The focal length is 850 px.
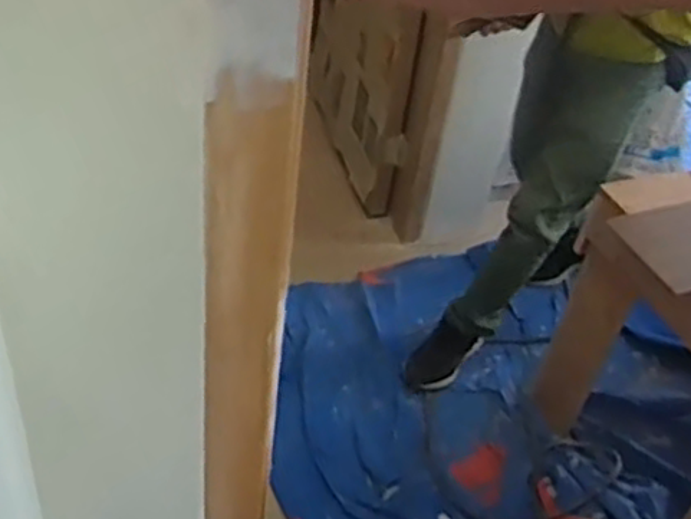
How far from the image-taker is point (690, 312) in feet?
4.915

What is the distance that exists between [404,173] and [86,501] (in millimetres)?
1880

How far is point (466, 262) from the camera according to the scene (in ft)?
7.747

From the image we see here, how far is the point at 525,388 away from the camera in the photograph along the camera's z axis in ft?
6.785

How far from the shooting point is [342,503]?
1.792 metres

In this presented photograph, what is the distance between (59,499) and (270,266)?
223 millimetres

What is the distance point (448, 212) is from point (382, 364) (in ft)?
1.792

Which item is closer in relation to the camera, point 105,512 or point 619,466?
point 105,512

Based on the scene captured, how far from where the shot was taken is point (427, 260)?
2269 millimetres

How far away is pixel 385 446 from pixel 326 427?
13.5cm

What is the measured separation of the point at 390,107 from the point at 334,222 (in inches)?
14.49

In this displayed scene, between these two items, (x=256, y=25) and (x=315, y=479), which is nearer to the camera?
(x=256, y=25)

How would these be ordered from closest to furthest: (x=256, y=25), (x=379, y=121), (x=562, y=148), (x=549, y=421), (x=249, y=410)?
(x=256, y=25)
(x=249, y=410)
(x=562, y=148)
(x=549, y=421)
(x=379, y=121)

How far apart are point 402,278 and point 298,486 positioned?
66.0cm

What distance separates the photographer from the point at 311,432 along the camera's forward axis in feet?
6.249

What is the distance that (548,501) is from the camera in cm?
181.7

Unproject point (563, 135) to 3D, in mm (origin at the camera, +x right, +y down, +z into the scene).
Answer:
(437, -252, 1762)

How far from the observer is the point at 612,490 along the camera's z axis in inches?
72.10

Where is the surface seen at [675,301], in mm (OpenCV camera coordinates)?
(555, 69, 1508)

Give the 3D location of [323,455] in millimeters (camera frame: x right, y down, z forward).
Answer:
(-51, 423, 1864)

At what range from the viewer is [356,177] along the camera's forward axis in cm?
267.4

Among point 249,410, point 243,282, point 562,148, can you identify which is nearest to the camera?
point 243,282

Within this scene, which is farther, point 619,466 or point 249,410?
point 619,466
